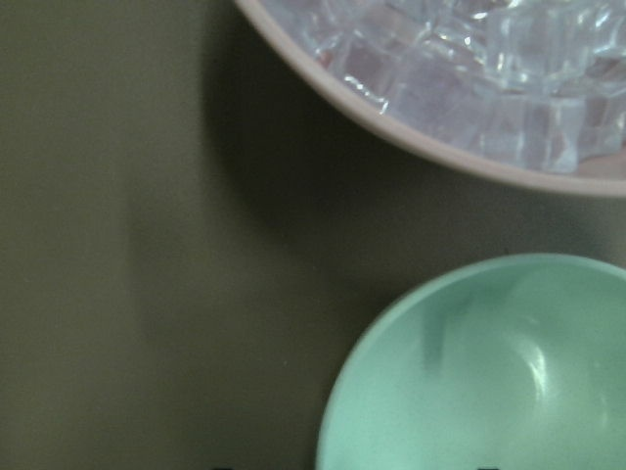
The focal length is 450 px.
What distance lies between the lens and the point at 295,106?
190mm

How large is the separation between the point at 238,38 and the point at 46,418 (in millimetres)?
181

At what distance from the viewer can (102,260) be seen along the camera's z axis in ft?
0.63

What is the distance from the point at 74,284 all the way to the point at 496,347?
0.18 metres

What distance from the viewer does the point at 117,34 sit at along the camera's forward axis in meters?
0.19

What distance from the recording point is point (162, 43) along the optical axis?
18.8 centimetres

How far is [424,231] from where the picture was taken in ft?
0.63

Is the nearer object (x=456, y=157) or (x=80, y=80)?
(x=456, y=157)

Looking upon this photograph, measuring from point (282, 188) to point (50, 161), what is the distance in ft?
0.32

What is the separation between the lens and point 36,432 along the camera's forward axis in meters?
0.19

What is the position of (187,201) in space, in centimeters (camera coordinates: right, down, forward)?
(-5.4, -1.4, 19.1)

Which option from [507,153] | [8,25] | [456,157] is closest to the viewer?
[456,157]

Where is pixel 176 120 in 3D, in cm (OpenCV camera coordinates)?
(-5.8, -4.7, 18.9)

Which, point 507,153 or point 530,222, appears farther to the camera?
point 530,222

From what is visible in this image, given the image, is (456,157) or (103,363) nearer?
(456,157)

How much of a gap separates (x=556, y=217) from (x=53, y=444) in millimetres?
237

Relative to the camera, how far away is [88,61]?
18.8cm

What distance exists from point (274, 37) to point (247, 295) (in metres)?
0.12

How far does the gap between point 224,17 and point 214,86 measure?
2.9cm

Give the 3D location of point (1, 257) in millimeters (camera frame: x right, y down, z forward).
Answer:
(-133, 10, 191)

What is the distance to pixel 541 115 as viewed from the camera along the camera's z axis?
0.12 metres

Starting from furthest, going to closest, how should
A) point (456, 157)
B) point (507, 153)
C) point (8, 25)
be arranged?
point (8, 25) → point (507, 153) → point (456, 157)

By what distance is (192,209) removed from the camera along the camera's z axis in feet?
0.63
